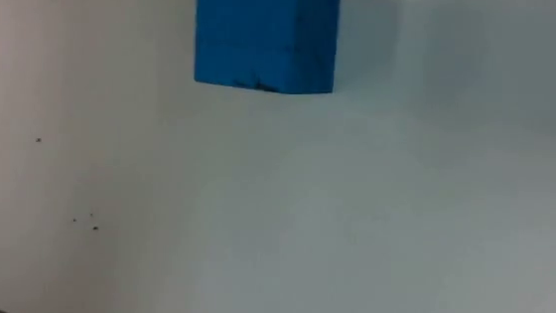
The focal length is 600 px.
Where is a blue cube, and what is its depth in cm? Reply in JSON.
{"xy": [266, 34], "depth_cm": 26.1}
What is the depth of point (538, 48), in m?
0.263
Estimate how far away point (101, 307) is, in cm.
39.1
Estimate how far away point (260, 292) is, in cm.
34.1
